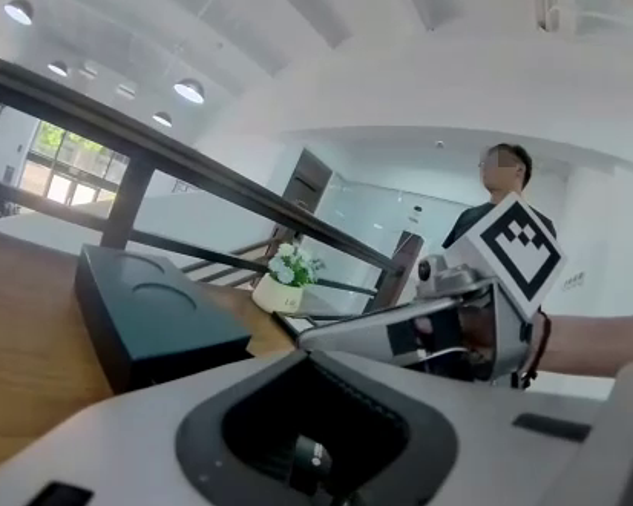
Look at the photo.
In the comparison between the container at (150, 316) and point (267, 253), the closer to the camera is the container at (150, 316).
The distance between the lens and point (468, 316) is 14 cm.
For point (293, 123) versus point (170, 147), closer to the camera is point (170, 147).
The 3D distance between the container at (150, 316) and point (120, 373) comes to 6 cm.
